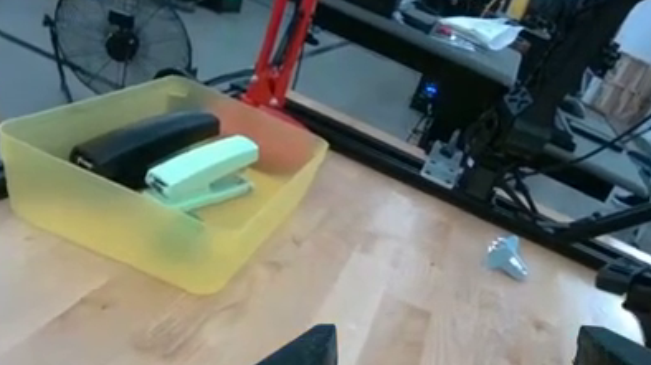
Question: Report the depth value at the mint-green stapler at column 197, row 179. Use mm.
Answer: 484 mm

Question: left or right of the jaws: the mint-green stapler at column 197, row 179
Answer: left

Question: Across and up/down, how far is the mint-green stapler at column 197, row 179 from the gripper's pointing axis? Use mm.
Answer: 198 mm left, then 50 mm down

